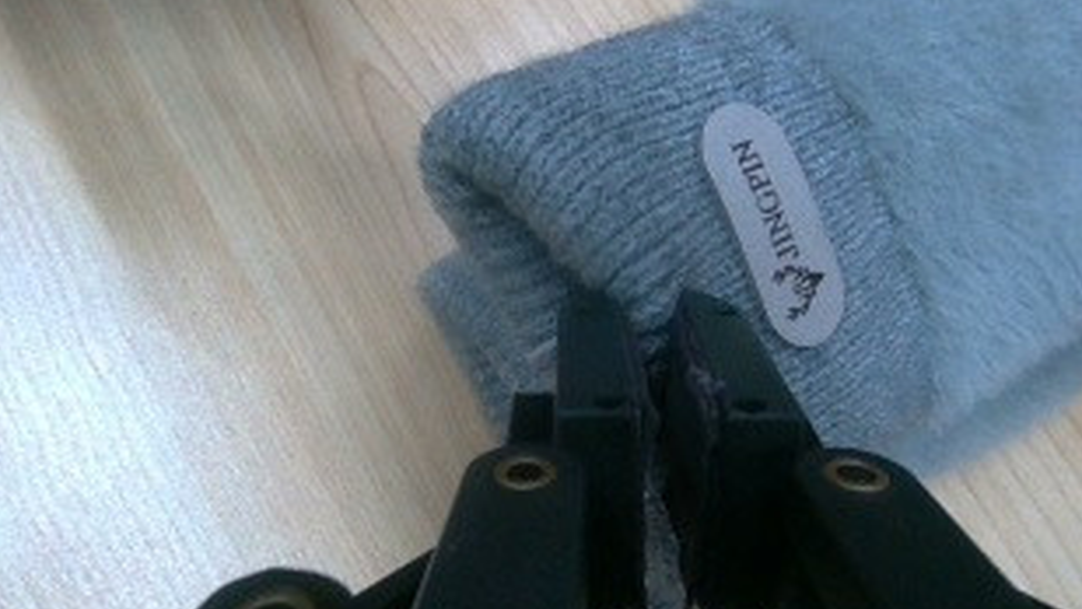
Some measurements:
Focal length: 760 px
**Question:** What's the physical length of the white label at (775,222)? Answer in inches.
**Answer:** 1.4 in.

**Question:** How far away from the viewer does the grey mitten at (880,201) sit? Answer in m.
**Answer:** 0.119 m.

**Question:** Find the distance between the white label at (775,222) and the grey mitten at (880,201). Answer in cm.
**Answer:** 2.4 cm.

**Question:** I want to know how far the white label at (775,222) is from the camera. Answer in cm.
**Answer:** 10.7 cm.

